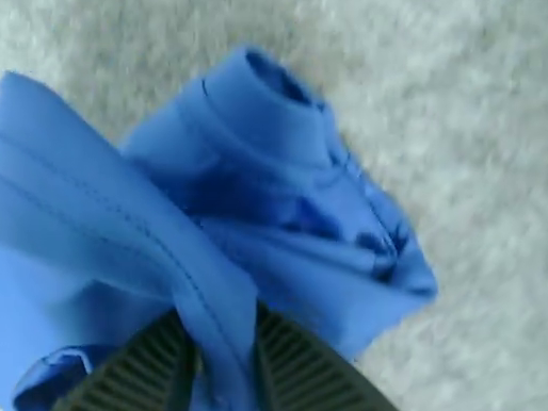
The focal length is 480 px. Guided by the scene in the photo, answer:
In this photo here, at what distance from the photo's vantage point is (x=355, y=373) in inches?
3.84

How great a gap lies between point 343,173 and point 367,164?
32 millimetres

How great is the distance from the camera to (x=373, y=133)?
0.190 meters

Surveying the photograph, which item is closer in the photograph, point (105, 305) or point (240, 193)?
point (105, 305)

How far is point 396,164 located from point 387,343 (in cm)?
7.3

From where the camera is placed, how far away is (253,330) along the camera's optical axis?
0.117 m

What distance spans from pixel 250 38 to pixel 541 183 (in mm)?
125

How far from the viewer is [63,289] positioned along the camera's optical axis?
12.3 cm

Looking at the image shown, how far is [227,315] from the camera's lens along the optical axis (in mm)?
115

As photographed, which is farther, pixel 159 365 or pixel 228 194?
pixel 228 194

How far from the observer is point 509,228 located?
0.194 metres

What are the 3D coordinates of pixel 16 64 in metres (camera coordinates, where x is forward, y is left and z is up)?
(0.187, 0.101, 0.055)

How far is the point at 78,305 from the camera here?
0.405 feet

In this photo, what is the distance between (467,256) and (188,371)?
130 millimetres

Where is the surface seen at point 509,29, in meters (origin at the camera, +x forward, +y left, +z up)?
(0.186, -0.087, 0.065)

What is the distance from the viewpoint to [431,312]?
19.7cm

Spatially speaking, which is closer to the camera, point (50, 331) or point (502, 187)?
point (50, 331)

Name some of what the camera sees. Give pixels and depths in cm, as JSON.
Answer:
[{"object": "blue shirt", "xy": [146, 235], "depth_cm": 11.0}]
